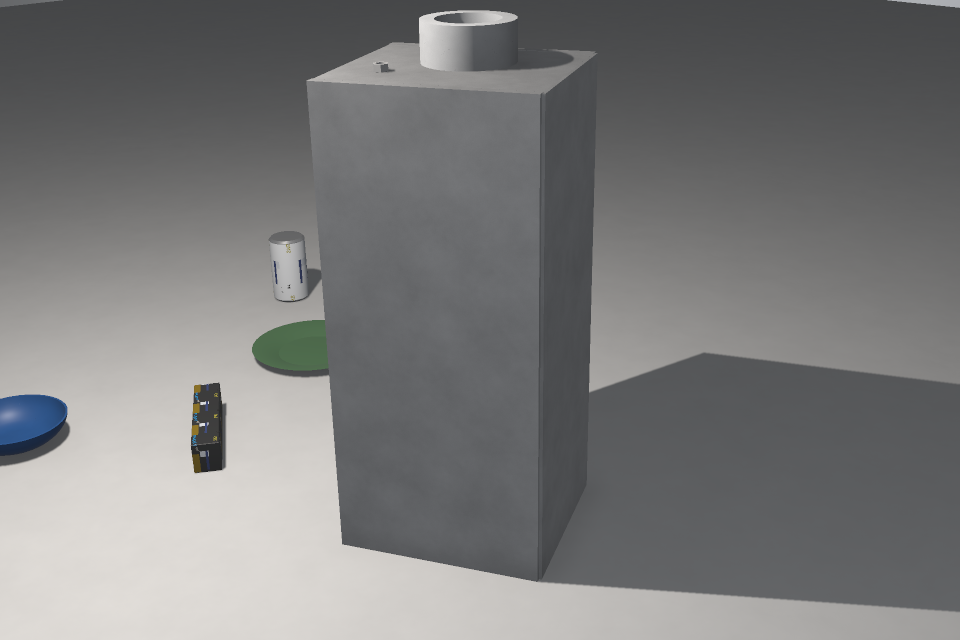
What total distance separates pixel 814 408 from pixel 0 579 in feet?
3.794

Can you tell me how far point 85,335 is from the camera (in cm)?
201.5

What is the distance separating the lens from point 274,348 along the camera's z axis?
6.347ft

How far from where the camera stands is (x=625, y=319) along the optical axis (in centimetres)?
204.1

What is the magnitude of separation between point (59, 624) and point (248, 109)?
2546mm

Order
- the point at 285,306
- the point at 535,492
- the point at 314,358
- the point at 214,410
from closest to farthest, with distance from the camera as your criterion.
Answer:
the point at 535,492 → the point at 214,410 → the point at 314,358 → the point at 285,306

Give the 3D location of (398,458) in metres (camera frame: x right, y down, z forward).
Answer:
(-0.096, 0.163, 1.337)

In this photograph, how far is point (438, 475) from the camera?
132.7cm

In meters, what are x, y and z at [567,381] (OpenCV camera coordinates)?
(0.104, 0.073, 1.352)

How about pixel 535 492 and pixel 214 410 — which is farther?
pixel 214 410

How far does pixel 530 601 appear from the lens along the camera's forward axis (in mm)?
1307

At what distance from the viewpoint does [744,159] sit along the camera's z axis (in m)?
2.986

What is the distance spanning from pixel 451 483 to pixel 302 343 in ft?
2.317

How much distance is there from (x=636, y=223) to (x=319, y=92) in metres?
1.437

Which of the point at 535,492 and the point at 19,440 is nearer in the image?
the point at 535,492

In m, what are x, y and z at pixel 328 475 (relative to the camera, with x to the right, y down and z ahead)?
(-0.209, 0.215, 1.568)

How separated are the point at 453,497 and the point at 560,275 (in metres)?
0.294

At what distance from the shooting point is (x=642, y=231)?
8.125 feet

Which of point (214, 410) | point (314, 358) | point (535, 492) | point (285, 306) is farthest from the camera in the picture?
point (285, 306)

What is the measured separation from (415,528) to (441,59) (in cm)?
55.4

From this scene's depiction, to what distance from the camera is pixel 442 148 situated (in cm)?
116.4

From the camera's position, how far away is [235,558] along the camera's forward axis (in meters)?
1.393
